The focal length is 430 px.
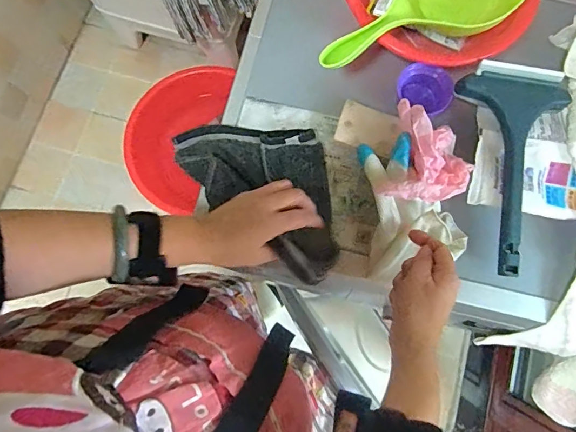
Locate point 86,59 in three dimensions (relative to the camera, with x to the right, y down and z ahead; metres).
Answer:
(-0.666, -0.526, 1.506)

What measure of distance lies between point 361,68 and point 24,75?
120.6 cm

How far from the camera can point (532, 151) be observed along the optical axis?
501mm

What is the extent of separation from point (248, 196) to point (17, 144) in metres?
1.24

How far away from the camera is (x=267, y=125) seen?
569mm

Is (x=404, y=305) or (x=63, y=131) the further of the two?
(x=63, y=131)

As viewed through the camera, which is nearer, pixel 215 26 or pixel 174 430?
pixel 174 430

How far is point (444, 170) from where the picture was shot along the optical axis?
0.49 metres

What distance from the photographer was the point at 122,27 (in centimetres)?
140.1

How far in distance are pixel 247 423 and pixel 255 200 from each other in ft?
0.71

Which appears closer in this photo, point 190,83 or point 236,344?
point 236,344

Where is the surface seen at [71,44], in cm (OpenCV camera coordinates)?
(-69.8, -56.5, 147.6)

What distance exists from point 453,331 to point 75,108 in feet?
4.59

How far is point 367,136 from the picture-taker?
1.751 ft

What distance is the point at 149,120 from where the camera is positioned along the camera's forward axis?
4.534 feet

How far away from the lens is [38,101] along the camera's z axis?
1442mm

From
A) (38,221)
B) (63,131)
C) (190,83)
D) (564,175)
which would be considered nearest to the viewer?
(38,221)

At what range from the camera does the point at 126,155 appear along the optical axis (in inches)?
55.81

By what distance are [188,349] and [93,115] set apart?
1.29 m

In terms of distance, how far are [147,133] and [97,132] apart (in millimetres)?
199

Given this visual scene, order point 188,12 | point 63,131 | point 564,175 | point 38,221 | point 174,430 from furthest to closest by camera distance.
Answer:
point 63,131
point 188,12
point 564,175
point 38,221
point 174,430

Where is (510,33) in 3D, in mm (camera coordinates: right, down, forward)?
(266, -218, 479)

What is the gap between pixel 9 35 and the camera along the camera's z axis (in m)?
1.30
